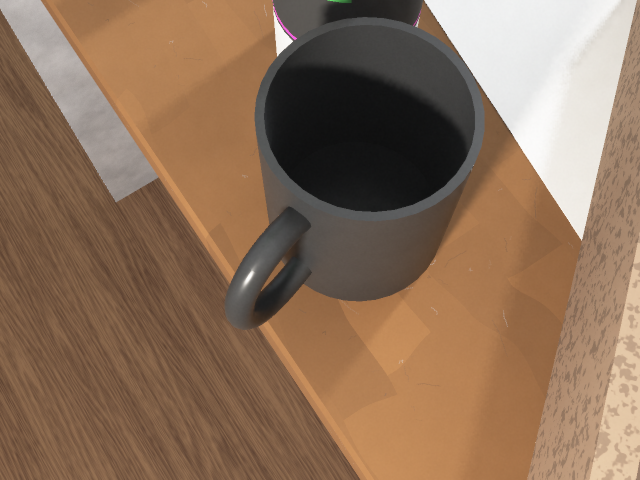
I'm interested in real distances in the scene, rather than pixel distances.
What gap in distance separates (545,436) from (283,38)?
182mm

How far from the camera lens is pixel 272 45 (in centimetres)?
36.1

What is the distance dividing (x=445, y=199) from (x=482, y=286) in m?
0.09

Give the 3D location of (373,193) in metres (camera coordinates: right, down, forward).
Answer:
(0.022, -0.019, 0.332)

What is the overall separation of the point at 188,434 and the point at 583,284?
96.6cm

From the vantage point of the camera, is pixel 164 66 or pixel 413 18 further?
pixel 164 66

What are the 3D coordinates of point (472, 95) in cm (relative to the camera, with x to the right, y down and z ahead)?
(4.8, -4.6, 25.4)

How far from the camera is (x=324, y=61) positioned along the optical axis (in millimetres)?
277

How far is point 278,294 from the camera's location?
293 millimetres

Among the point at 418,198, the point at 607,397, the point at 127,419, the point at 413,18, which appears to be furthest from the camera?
the point at 127,419

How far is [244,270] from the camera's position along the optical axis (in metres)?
0.25

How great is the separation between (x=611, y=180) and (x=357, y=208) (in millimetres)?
99

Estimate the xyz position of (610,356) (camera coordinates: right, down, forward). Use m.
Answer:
(0.087, 0.035, 0.240)

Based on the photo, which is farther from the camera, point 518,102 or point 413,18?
point 518,102

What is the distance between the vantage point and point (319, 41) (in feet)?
0.87

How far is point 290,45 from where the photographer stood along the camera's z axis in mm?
260

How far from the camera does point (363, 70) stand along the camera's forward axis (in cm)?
28.8

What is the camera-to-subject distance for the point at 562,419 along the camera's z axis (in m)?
0.27

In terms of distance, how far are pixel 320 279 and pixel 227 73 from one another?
0.11 metres

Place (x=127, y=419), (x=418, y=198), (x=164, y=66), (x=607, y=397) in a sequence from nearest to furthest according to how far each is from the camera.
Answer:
1. (x=607, y=397)
2. (x=418, y=198)
3. (x=164, y=66)
4. (x=127, y=419)

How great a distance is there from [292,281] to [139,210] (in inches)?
41.33

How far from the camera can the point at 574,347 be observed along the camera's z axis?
28.7 centimetres
